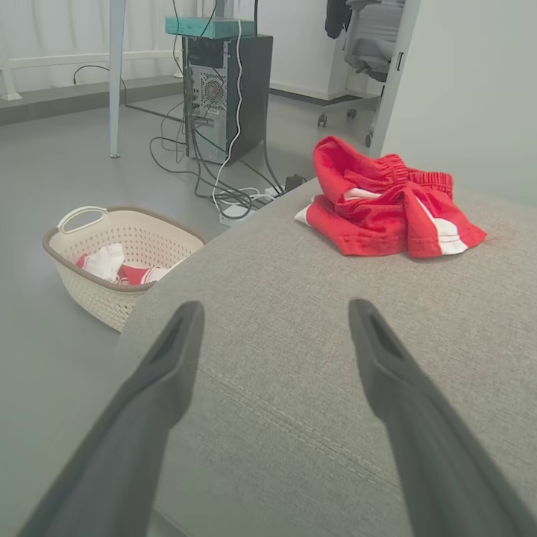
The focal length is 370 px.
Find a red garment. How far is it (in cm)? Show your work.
Pixel: (383, 211)
Edges: (323, 191), (484, 237)
Size in the image = sqrt((484 - 323)**2 + (237 - 191)**2) = 167 px
Real size ~ 17.2 cm
Depth = focal length * real size / size in the image = 370 * 17.2 / 167 = 38.1 cm
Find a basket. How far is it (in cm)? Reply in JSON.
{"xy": [158, 241], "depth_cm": 89.9}
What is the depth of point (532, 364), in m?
0.254
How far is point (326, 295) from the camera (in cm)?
30.7
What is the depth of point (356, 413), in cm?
23.3
